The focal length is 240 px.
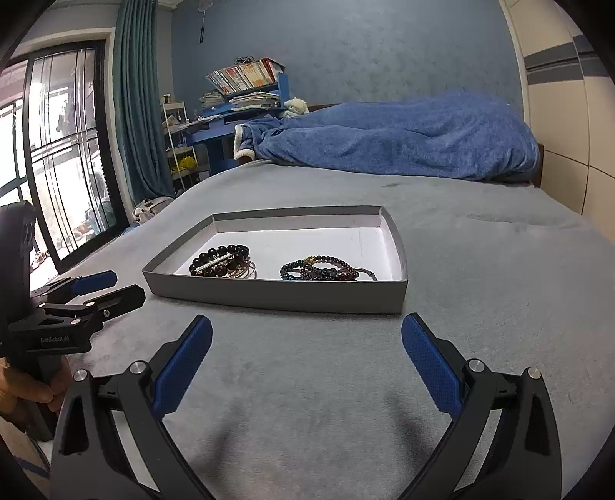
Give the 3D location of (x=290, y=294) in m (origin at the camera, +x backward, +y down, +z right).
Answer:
(-0.203, 0.037, -0.012)

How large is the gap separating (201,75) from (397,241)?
7.958ft

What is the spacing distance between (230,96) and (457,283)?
1.947m

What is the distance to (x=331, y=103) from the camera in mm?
1523

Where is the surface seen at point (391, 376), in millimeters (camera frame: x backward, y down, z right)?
(-143, 88, 61)

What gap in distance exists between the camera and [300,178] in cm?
76.2

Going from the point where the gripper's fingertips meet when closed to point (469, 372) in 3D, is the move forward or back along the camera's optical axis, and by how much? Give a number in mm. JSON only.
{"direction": "back", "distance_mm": 71}

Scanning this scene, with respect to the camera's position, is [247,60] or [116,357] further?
[247,60]

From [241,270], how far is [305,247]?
9.3cm

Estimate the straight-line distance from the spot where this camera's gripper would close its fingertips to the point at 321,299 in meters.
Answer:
0.072

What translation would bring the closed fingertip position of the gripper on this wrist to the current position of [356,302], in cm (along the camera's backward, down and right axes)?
(-6.7, 0.7, 4.3)

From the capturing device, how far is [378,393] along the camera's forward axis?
13.2cm

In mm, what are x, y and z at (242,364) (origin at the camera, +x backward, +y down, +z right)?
(-165, 88, -48)

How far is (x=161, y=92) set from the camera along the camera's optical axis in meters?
1.607

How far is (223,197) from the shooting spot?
64.5 cm

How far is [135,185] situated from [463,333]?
7.163ft

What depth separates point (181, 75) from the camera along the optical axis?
1.661m

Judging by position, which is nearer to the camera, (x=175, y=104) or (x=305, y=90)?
(x=305, y=90)

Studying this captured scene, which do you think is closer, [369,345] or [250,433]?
[250,433]

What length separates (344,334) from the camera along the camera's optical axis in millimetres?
185

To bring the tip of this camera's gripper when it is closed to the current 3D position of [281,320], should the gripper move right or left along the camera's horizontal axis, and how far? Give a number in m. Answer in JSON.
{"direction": "left", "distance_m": 0.021}

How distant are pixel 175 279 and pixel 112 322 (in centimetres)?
11.3

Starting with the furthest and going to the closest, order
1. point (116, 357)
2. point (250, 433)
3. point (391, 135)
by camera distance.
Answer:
point (391, 135), point (116, 357), point (250, 433)

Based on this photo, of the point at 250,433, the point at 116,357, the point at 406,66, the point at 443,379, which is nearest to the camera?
the point at 443,379

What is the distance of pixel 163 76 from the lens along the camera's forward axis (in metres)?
1.553

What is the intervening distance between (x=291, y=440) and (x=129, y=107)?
7.287 ft

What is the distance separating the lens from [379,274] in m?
0.249
